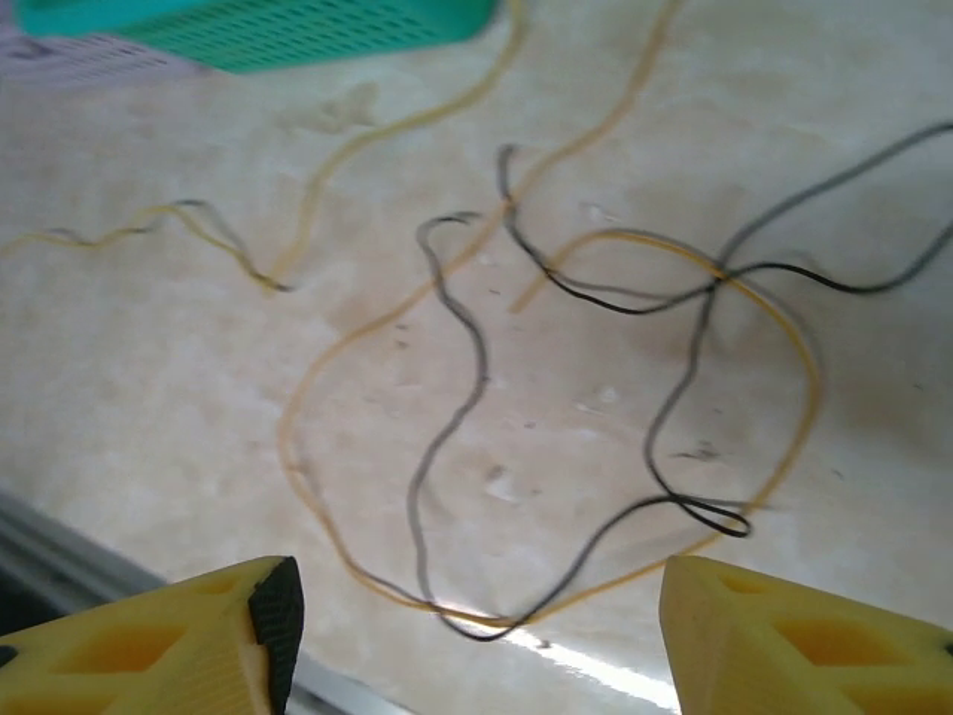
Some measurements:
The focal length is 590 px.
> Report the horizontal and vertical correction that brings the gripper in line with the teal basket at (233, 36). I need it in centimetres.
left by 12.0 centimeters; up by 9.3 centimeters
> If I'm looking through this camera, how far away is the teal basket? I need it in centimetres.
28.6 centimeters
